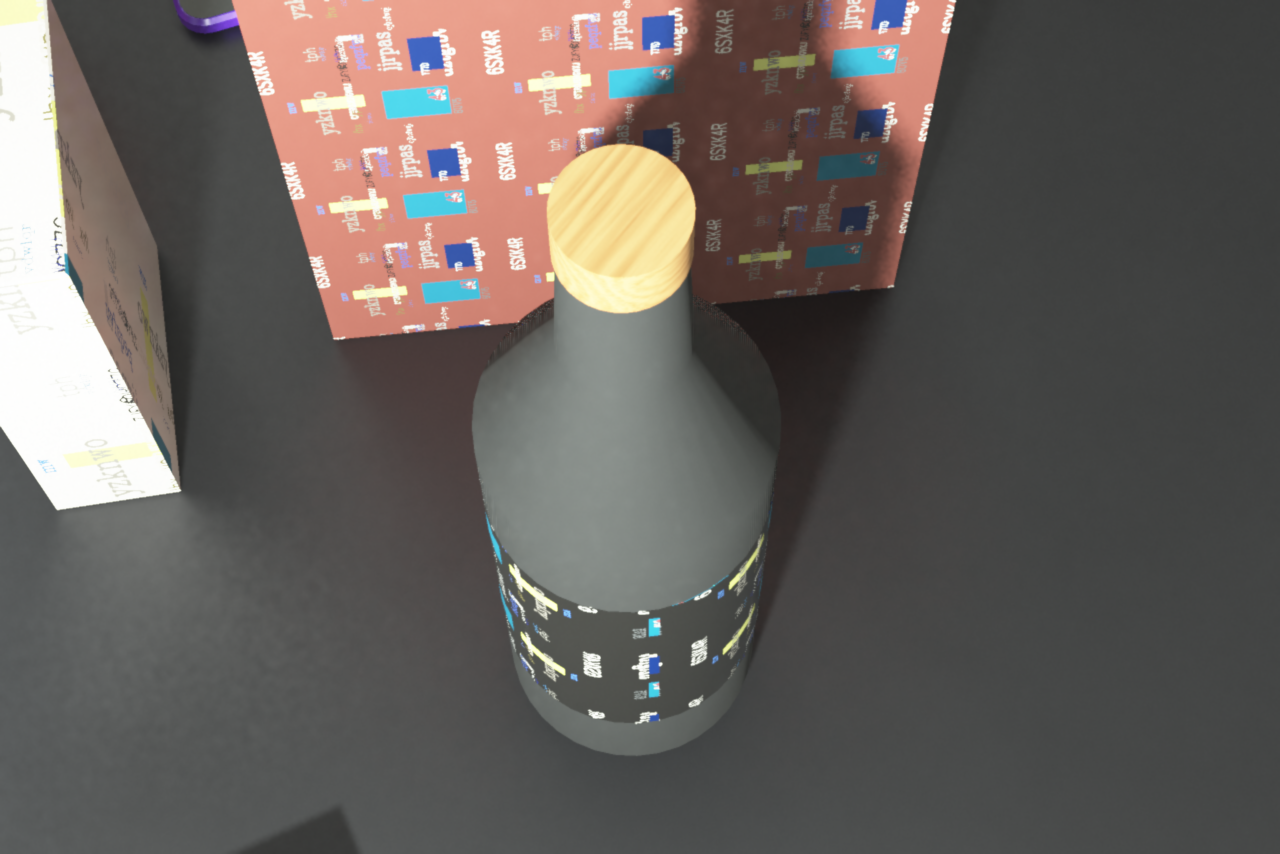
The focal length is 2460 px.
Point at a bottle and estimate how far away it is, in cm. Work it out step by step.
Position in the image: (627, 469)
Edge pixels: (479, 477), (780, 422)
Apparent size = √((780 - 479)² + (477 - 422)²) = 306 px
Physical size ≈ 7.4 cm
Distance = focal length × physical size / apparent size = 2460 × 7.4 / 306 = 59.5 cm
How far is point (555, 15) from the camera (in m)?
0.638
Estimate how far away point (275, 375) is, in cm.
81.0
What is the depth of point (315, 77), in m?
0.655
